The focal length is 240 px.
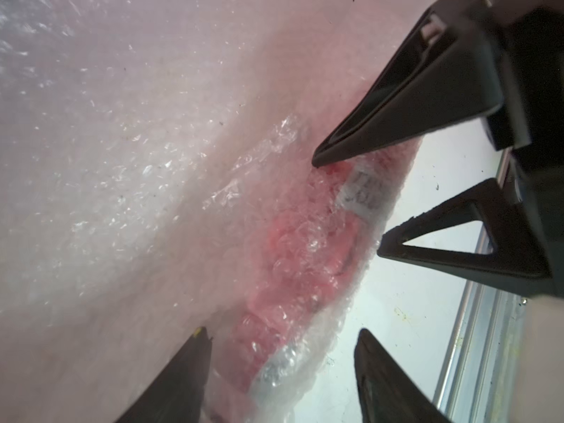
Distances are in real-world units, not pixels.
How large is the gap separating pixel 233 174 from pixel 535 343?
36.4cm

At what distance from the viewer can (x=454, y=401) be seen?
19.8cm

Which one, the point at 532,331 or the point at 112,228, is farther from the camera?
the point at 532,331

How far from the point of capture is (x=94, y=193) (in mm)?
114

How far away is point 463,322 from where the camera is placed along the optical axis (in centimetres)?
22.0

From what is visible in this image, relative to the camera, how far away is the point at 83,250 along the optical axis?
10.9 cm

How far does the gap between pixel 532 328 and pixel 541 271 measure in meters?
0.25

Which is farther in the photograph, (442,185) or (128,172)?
(442,185)

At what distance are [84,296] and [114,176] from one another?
5.5 centimetres

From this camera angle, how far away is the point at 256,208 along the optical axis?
0.15m

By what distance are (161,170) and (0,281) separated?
0.08 metres

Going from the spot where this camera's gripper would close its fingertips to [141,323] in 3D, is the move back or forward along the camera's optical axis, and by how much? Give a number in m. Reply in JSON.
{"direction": "forward", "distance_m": 0.019}

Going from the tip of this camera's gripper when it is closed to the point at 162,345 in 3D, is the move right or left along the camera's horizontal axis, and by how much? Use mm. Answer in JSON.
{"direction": "left", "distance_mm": 58}

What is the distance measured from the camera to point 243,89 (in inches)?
6.26

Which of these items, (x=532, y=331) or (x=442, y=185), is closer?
(x=442, y=185)

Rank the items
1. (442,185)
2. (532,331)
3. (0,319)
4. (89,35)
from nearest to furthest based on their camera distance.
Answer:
(0,319), (89,35), (442,185), (532,331)

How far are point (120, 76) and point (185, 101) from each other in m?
0.03

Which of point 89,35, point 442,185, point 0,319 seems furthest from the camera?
point 442,185

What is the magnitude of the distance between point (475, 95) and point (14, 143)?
18.6 centimetres

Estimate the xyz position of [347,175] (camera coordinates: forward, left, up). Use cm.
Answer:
(13.4, -3.7, 1.9)

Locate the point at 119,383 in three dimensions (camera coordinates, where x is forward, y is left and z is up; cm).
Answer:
(10.8, 7.5, -7.4)

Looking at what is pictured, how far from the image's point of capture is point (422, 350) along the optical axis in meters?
0.19

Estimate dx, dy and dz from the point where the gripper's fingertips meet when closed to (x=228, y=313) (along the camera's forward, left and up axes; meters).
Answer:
(0.037, 0.029, -0.004)

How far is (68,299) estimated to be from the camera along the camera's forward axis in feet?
0.34

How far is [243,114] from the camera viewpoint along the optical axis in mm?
156

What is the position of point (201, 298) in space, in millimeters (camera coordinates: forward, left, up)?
(128, 44, -44)

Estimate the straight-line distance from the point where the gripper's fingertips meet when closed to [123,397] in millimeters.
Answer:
78
